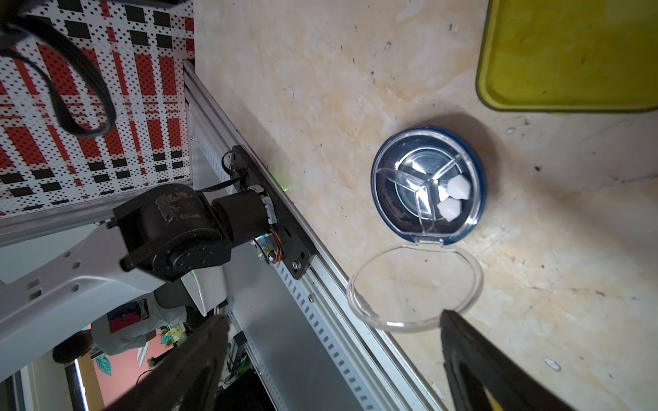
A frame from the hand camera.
How much distance separates the camera from point (347, 22)? Roughly is fine. Tell me briefly.
Answer: Roughly 0.17 m.
Guess how far point (512, 390) is from the lens. Roughly is fine. Tell me briefly.
Answer: Looks like 0.06 m.
Is point (167, 233) nearer than 0.12 m to the camera or not?
Answer: no
between point (473, 222) and point (271, 197) which is further from camera
Tell me briefly.
Answer: Point (271, 197) is further away.
depth of point (317, 294)
Roughly is fine. Tell me briefly.
Answer: Somewhere near 0.29 m.
What distance separates point (409, 74) from the camera? Roughly is fine. Tell me briefly.
Answer: I'd say 0.15 m.
What distance is there between point (473, 222) and point (409, 74)? Roughly is fine. Tell me briefly.
Answer: Roughly 0.10 m in a straight line.
